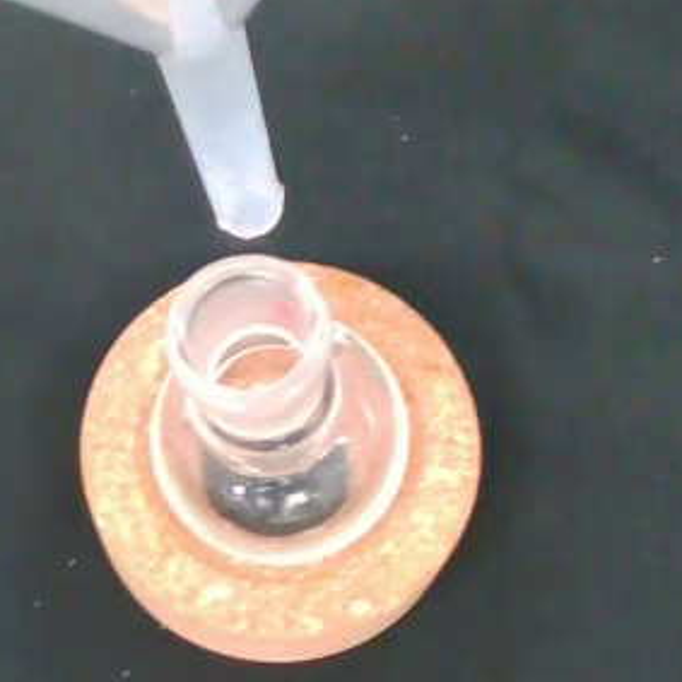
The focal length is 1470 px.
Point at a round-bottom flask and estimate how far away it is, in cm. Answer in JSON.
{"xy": [278, 437], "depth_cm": 24.6}
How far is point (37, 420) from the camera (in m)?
0.319
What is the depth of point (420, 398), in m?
0.287
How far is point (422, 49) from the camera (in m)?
0.338
